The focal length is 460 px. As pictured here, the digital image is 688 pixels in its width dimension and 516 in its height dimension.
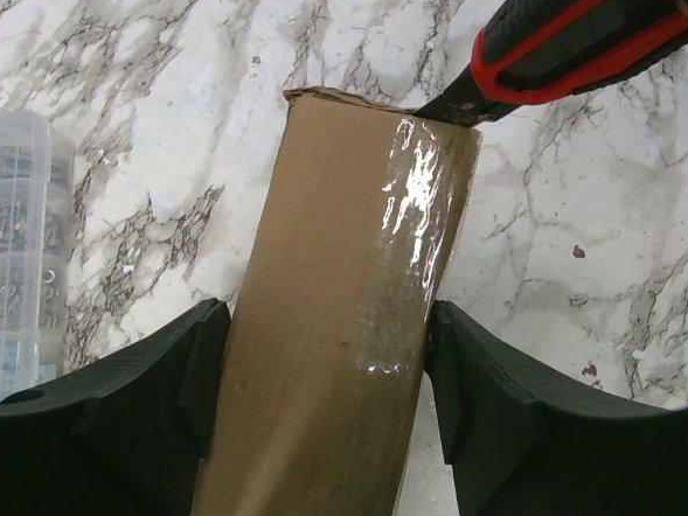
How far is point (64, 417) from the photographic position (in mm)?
62

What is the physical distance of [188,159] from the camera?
345mm

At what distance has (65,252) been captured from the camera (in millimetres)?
341

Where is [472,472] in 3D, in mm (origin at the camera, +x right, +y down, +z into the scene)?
(27, 45, 96)

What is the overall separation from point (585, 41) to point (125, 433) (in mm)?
123

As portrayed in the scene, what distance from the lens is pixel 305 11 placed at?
1.166ft

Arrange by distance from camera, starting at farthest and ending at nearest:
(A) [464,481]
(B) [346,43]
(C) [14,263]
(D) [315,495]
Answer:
(B) [346,43] > (C) [14,263] > (D) [315,495] > (A) [464,481]

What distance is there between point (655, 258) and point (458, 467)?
0.903ft

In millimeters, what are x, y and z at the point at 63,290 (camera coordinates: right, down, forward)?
(-205, 23, 334)

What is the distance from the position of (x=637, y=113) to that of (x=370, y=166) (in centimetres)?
28.2

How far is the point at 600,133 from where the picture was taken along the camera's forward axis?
0.32 metres

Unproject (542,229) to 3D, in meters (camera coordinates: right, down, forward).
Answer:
(0.138, -0.020, 0.315)

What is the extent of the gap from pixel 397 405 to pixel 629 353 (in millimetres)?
242

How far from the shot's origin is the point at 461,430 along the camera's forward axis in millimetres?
105

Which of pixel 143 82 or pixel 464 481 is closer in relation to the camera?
pixel 464 481

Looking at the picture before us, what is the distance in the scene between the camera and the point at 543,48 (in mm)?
104

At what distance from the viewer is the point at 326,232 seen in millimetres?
138

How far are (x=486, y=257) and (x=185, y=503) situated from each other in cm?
25.6

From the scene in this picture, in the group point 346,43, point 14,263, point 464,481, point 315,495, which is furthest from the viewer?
point 346,43

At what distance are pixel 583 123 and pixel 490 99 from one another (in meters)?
0.24

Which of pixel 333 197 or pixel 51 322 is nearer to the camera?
pixel 333 197

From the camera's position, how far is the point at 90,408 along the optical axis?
69 mm

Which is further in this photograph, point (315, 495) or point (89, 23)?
point (89, 23)
